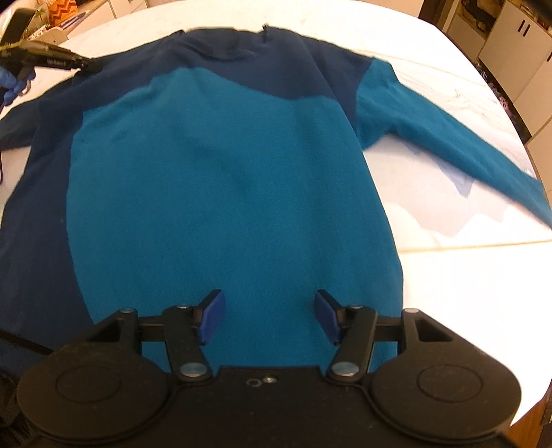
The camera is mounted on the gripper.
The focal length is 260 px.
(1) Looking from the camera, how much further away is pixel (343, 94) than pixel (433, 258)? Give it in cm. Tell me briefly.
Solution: Pixel (343, 94) is 3.5 cm farther back.
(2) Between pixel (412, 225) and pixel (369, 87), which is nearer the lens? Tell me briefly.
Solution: The nearer one is pixel (412, 225).
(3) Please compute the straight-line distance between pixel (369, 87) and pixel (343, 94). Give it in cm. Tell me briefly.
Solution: I'd say 4.2 cm.
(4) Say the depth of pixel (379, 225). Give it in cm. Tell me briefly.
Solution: It's about 17.4 cm away.
